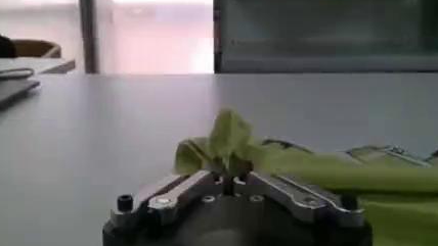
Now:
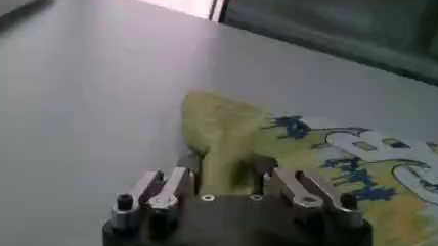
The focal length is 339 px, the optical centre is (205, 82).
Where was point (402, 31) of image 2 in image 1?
[406, 33]
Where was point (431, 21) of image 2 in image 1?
[432, 16]
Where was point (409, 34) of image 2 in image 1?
[414, 34]
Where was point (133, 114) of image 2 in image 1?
[79, 162]
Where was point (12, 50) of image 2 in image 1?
out of view
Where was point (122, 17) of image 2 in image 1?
[94, 90]
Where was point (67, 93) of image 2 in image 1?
[22, 158]
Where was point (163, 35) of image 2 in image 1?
[129, 95]
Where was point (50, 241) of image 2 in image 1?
out of view
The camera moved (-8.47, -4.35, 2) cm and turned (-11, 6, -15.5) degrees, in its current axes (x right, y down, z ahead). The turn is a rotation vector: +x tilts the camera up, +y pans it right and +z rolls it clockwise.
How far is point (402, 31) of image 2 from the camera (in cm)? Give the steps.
Same point in image 1: (406, 33)
Lens distortion: small
Without the rotation = (406, 33) rotated by (11, -6, 15.5) degrees = (380, 20)
Disparity in x = 380 − 402 = -22 px
Pixels from centre = 380 − 205 = 175 px
Depth = (focal length × move right − pixels from centre × move ahead) ÷ disparity = (339 × (-8.47) − 175 × 2) ÷ (-22) = (-2871.33 − 350) ÷ (-22) = -3221.33 ÷ (-22) = 146.4 cm
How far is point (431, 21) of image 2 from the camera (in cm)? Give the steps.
Same point in image 1: (432, 16)
Lens distortion: small
Without the rotation = (432, 16) rotated by (11, -6, 15.5) degrees = (409, 11)
Disparity in x = 409 − 431 = -22 px
Pixels from centre = 409 − 205 = 204 px
Depth = (focal length × move right − pixels from centre × move ahead) ÷ disparity = (339 × (-8.47) − 204 × 2) ÷ (-22) = (-2871.33 − 408) ÷ (-22) = -3279.33 ÷ (-22) = 149.1 cm
